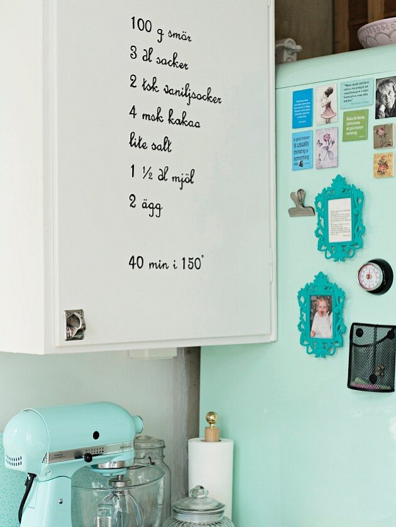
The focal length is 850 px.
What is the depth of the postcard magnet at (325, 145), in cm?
192.2
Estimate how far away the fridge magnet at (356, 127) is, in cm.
186.5
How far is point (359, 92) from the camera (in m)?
1.862
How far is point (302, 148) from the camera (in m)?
1.971
